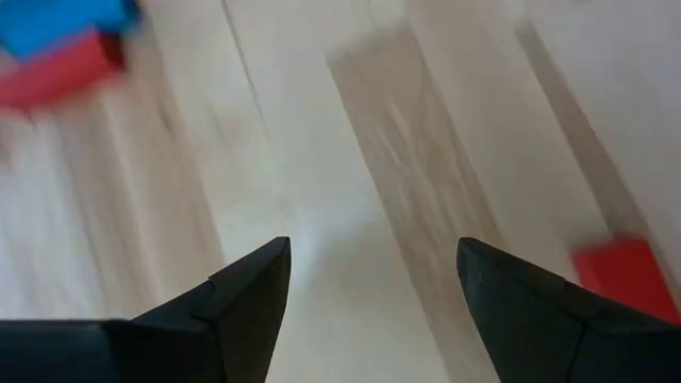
**Suppose the picture is rotated 360 degrees. Which side of the gripper would the red block near (75, 65) then be on, left or right?**
left

**Would cropping away the right half of this picture keep the blue block near (38, 21) in view?**
yes

**If this image were projected onto a see-through screen, is the blue block near (38, 21) on the left or right for viewers on the projector's side?**
left

**If the gripper needs to retreat from the red block near (75, 65), does it go right or left from the camera's viewpoint?**
right

